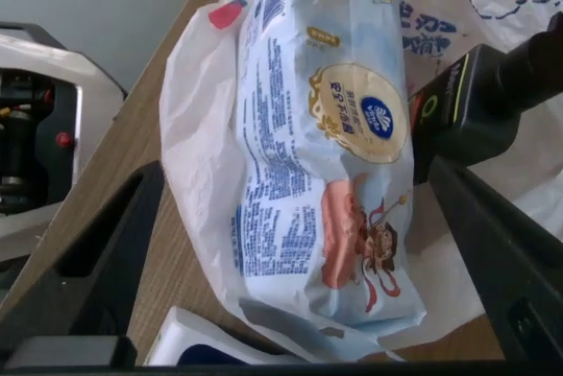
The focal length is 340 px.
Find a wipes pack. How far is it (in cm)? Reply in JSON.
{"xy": [321, 157], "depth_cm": 15.3}
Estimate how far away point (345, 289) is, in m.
0.151
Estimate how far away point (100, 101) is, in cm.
79.2
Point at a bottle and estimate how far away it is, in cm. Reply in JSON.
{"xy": [499, 94], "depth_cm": 18.4}
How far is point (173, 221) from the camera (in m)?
0.239
